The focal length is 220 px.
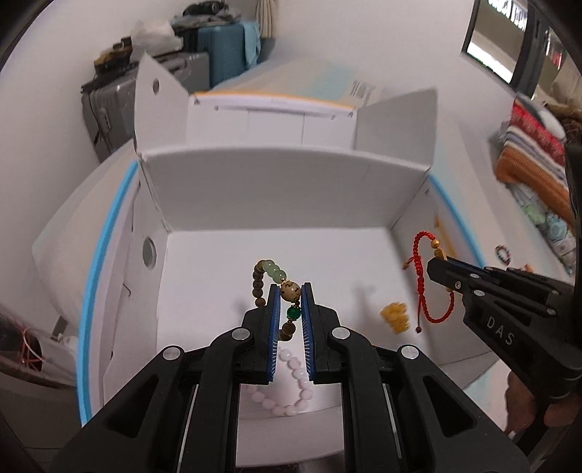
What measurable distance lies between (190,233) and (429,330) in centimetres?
33.4

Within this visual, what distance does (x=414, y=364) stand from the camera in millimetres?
56

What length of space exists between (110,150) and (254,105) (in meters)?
0.517

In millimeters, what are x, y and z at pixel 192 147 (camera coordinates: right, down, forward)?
(-88, -84, 179)

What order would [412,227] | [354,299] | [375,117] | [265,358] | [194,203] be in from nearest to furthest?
[265,358]
[194,203]
[354,299]
[412,227]
[375,117]

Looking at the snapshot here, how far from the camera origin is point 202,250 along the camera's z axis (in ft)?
0.843

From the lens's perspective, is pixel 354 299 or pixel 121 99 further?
pixel 121 99

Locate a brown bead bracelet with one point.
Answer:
[274, 273]

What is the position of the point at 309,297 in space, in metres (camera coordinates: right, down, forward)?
(0.010, 0.028, 0.104)

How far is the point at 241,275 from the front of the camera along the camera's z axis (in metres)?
0.247

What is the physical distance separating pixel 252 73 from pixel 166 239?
82.9cm

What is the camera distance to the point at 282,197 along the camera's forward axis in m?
0.246

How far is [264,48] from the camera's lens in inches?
35.23

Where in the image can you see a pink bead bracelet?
(291,386)

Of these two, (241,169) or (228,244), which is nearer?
(241,169)

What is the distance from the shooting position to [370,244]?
301 millimetres

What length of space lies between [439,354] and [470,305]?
19.1 centimetres

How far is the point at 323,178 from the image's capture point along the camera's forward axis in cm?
23.1

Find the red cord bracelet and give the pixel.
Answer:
[420, 277]

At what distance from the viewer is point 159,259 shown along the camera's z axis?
0.226m

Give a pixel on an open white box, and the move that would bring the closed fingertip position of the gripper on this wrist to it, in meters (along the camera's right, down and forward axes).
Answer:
(277, 189), offset (-0.012, -0.089, 0.105)
